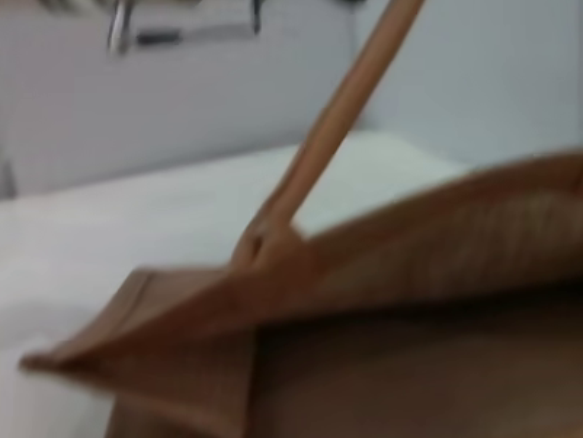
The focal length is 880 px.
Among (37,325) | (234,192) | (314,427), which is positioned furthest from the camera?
(234,192)

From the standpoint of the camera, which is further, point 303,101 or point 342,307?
point 303,101

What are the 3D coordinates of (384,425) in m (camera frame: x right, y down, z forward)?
(0.043, 0.095, 0.404)

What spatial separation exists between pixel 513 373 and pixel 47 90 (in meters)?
0.615

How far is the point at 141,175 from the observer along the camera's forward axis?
93.9cm

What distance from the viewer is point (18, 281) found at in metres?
0.673

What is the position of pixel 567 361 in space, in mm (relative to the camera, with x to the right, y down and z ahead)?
(138, 72, 434)

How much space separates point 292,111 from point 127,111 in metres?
0.183

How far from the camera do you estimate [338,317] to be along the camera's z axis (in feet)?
1.679

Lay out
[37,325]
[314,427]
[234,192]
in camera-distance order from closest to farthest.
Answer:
[314,427], [37,325], [234,192]

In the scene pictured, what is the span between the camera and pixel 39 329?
1.917 ft

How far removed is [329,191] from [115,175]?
25.7 centimetres

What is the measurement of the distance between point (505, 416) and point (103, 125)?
627 millimetres

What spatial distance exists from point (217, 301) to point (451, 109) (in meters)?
0.518

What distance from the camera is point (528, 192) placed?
39.9 centimetres

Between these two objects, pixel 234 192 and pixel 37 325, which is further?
pixel 234 192

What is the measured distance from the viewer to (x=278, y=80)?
38.47 inches

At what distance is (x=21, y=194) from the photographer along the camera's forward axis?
90.9 cm

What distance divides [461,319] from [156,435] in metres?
0.180

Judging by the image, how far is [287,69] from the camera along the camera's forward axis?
0.978 meters

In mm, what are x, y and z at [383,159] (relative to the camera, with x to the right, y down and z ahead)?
(93, -61, 888)

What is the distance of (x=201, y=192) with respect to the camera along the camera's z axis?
84.2cm
